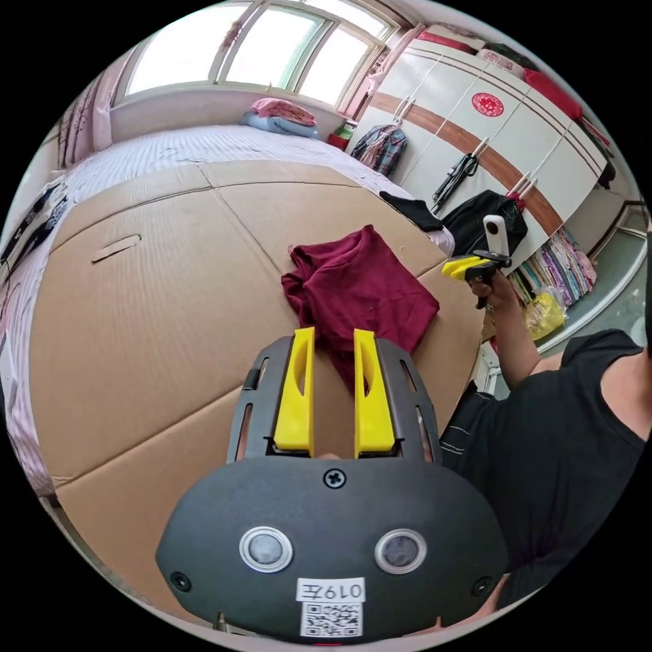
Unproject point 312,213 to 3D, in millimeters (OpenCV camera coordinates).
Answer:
(-51, -353, 514)

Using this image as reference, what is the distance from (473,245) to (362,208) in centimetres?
174.8

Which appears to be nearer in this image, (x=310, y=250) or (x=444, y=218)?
(x=310, y=250)

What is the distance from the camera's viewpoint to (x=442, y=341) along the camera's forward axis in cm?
44.4

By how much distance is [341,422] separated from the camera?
256 millimetres

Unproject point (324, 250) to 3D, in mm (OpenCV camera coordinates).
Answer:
(-11, -169, 381)

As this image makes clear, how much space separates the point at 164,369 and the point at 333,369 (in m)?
0.244

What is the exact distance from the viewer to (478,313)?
64.0 cm

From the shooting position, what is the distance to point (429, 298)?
1.491 feet

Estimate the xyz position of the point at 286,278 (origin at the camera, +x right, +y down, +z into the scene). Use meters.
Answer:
(-0.073, -0.090, 0.317)

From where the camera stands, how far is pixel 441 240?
1.064 metres

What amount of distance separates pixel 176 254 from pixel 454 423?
2.221 feet

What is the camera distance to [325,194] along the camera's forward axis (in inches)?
25.05

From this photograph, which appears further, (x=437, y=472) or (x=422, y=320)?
(x=422, y=320)

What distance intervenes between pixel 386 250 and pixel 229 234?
15.12 inches

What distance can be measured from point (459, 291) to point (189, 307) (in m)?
0.838

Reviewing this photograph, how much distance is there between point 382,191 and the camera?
991 millimetres

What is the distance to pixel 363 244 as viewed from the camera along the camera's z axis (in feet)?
1.389

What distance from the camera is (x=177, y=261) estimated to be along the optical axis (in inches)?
10.86

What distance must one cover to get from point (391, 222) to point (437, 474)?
2.841 ft

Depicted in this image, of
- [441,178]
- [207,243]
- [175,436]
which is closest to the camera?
[175,436]

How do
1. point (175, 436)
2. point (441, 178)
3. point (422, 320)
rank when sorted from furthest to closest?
point (441, 178), point (422, 320), point (175, 436)

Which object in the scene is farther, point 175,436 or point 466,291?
point 466,291
